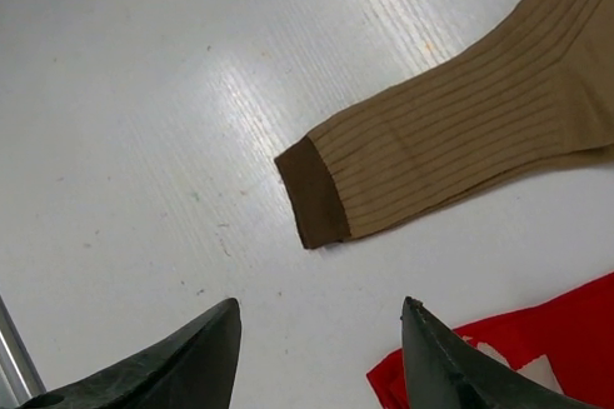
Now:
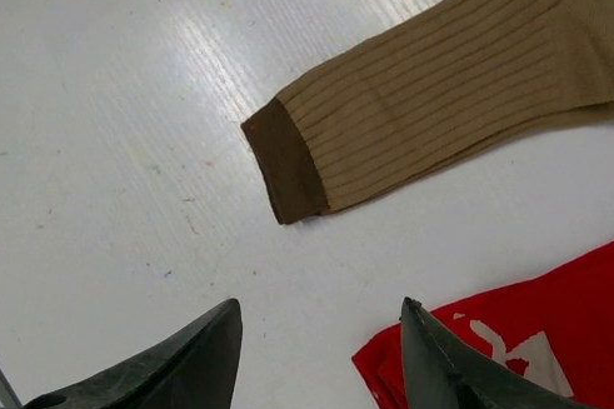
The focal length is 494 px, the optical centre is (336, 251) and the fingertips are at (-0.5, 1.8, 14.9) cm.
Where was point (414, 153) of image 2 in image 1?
[429, 188]
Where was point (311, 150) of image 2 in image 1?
[336, 183]
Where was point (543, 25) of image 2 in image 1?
[545, 79]
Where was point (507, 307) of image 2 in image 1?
[511, 331]
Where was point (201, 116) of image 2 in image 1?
[239, 151]
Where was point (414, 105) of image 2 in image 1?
[430, 146]
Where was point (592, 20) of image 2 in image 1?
[588, 76]
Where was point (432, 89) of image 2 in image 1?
[446, 132]
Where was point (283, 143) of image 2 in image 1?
[311, 176]
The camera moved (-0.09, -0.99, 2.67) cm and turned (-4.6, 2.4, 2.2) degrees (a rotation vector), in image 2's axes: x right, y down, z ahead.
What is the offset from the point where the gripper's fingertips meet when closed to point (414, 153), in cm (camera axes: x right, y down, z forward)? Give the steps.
Match in image 1: (429, 188)
Lens distortion: small
With the camera's turn undone = (429, 188) rotated by (4.6, -2.4, -2.2) degrees = (406, 145)
Disparity in x = 406 - 414 = -8 px, too small to triangulate
Depth ≈ 26.0 cm
Right of the camera = (x - centre x) · depth / focal length = (414 - 336) · 26.0 / 494 = 4.1 cm
Down from the camera = (y - centre y) · depth / focal length = (153 - 251) · 26.0 / 494 = -5.2 cm
Offset = (right, down, depth) - fingertips = (4.1, -5.2, 26.0) - (-0.5, 1.8, 14.9) = (4.6, -7.0, 11.1) cm
If I closed now, would that point be between the fingertips? no
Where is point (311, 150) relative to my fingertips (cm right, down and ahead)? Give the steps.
Match in image 1: (336, 183)
Lens distortion: small
With the camera's turn undone = (336, 183) rotated by (4.6, -2.4, -2.2) degrees = (312, 142)
Disparity in y = 142 - 150 = -8 px, too small to triangulate
Depth ≈ 27.6 cm
Right of the camera = (x - centre x) · depth / focal length = (311 - 336) · 27.6 / 494 = -1.4 cm
Down from the camera = (y - centre y) · depth / focal length = (150 - 251) · 27.6 / 494 = -5.6 cm
Offset = (right, down, depth) - fingertips = (-1.4, -5.6, 27.6) - (-0.5, 1.8, 14.9) = (-0.9, -7.4, 12.7) cm
If I closed now, would that point be between the fingertips? no
